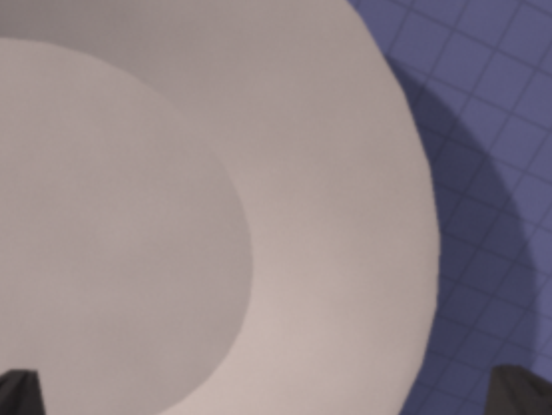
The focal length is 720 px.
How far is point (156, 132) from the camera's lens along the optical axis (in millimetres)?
132

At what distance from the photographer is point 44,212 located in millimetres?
138

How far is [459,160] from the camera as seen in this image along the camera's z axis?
14.0cm

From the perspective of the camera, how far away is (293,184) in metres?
0.13

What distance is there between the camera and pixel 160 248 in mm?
141

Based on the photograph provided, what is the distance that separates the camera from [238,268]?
0.14 m
